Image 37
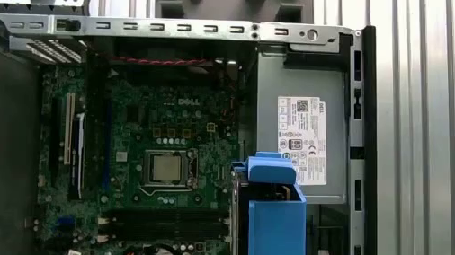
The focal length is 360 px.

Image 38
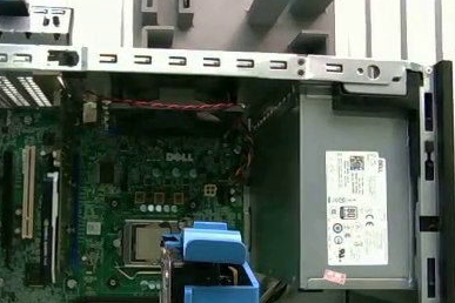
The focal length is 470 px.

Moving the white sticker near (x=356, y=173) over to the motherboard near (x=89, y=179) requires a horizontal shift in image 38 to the left.
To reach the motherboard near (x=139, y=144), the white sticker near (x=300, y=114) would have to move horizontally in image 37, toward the left.
